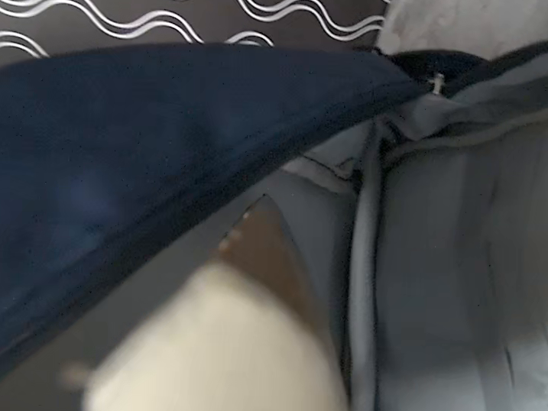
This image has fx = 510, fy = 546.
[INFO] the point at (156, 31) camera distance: 48.0 cm
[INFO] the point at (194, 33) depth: 48.8 cm
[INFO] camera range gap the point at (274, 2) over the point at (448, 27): 9.4 cm
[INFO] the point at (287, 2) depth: 49.1 cm
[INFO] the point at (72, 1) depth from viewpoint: 45.3 cm
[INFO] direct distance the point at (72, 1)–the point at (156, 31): 7.0 cm
